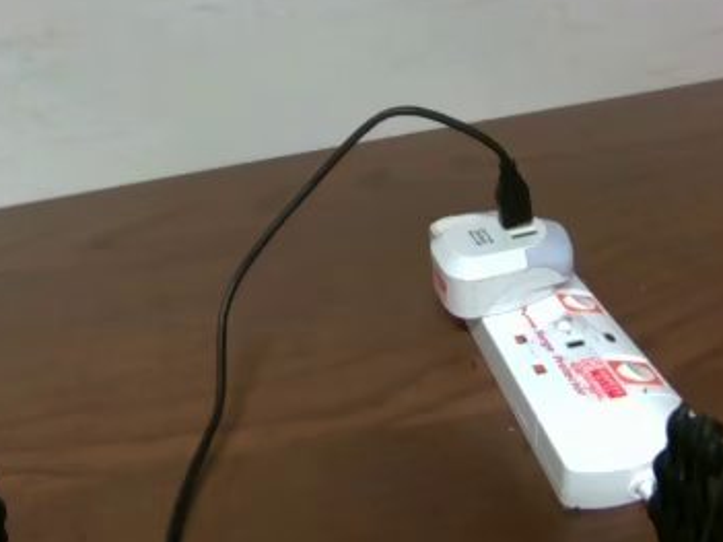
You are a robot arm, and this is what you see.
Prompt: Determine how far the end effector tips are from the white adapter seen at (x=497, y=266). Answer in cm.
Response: 25.4

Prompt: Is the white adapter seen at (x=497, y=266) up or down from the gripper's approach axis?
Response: down

